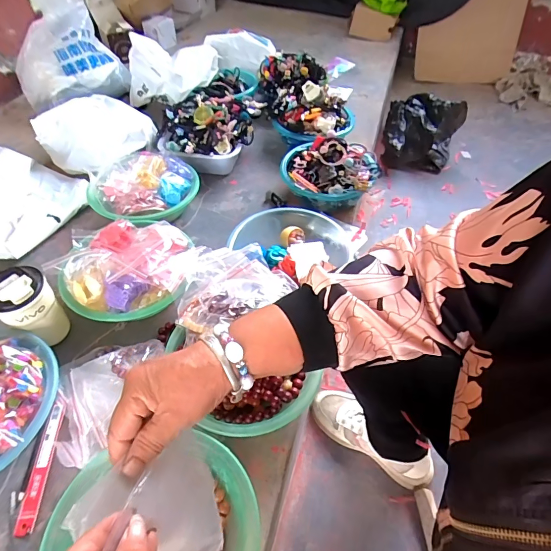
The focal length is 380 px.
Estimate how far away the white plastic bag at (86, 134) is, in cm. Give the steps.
Edge pixels: (54, 164), (149, 117)
True size ≈ 28.0 cm
Size in the image = √((149 − 54)² + (164 − 117)²) = 106 px
Distance from the camera = focal length × true size / size in the image = 380 × 28.0 / 106 = 100.4 cm
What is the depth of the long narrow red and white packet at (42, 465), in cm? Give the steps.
Edge pixels: (58, 395), (20, 537)
True size ≈ 20.7 cm
Size in the image = √((58 − 20)² + (537 − 395)²) = 147 px
Distance from the camera = focal length × true size / size in the image = 380 × 20.7 / 147 = 53.5 cm
